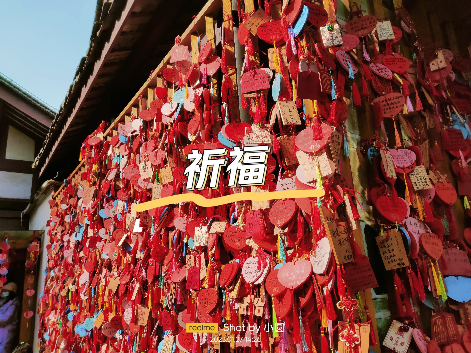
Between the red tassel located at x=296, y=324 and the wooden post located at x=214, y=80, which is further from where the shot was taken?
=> the wooden post
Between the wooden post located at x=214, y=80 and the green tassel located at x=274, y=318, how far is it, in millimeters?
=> 758 mm
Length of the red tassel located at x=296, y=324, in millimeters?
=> 116 mm
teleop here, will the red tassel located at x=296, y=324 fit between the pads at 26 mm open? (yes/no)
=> yes
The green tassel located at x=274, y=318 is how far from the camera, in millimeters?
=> 1076 mm
